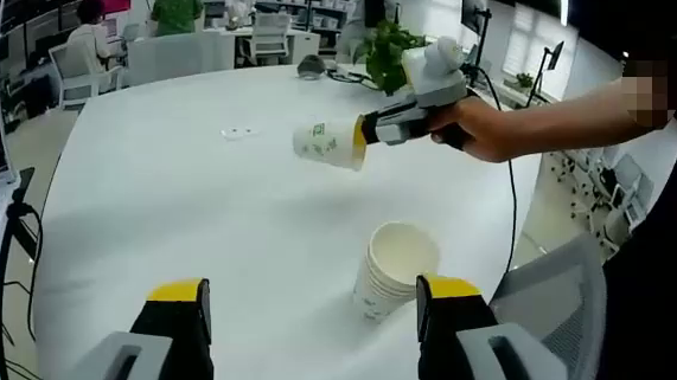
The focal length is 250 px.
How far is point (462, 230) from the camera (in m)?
0.39
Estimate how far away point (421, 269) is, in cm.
20.1
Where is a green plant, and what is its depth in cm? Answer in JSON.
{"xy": [382, 47], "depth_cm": 74.0}
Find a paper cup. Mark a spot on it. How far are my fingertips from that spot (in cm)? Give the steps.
Where the fingertips would meet: at (305, 260), depth ≈ 12.4 cm
Paper cup: at (330, 142), depth ≈ 31.1 cm
Ahead = object depth − fingertip depth = 31.1 − 12.4 = 18.7 cm
Right of the fingertips ≈ 2.7 cm
Down from the fingertips ≈ -7.7 cm
Straight-line distance = √(ahead² + right² + down²) = √(18.7² + 2.7² + (-7.7)²) = 20.4 cm
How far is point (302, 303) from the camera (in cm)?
26.7
